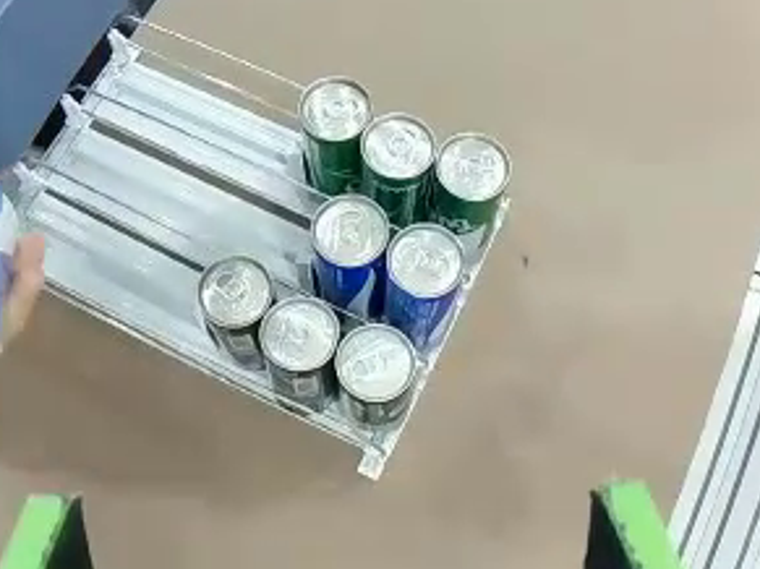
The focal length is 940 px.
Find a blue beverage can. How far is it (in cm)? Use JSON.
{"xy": [351, 225], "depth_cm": 61.5}
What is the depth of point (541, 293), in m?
0.744
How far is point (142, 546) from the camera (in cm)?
66.7
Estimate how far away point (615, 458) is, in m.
0.689
